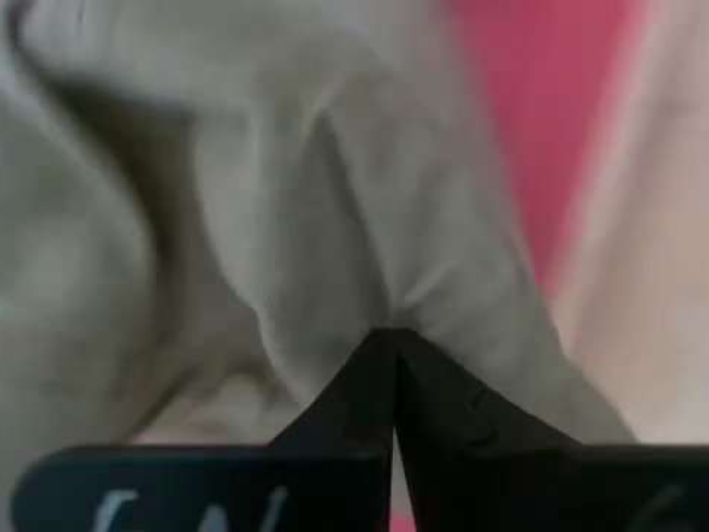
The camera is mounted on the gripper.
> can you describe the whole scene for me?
it's a blurry close-up of some crumpled grey-beige fabric filling most of the view. there's a bright pink strip and a pale pinkish area off to the right. the dark gripper pokes in from the bottom edge, with some light markings on it.
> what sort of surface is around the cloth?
it's hard to tell this close up, but there's something bright pink and something pale pinkish next to it.
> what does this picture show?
a close view of wrinkled greyish fabric with a black gripper at the bottom and pink areas to the right.
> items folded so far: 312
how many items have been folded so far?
312 items have been folded so far.
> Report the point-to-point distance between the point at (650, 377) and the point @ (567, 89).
Just about 11.4 cm.
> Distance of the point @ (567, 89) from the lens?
The camera is 17.2 cm from the point @ (567, 89).
